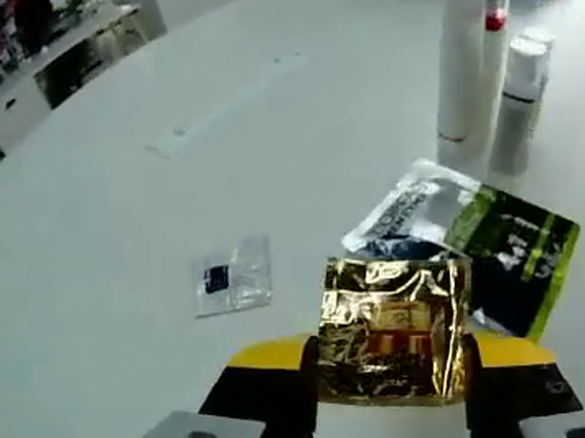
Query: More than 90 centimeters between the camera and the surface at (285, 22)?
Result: no
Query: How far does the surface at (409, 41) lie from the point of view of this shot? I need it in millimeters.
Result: 479 millimeters
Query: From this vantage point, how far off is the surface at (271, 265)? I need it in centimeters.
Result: 27.3 centimeters
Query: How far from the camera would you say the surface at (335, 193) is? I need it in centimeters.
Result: 30.5 centimeters
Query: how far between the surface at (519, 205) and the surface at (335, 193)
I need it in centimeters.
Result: 15.9 centimeters
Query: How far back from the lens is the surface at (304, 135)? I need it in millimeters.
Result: 371 millimeters
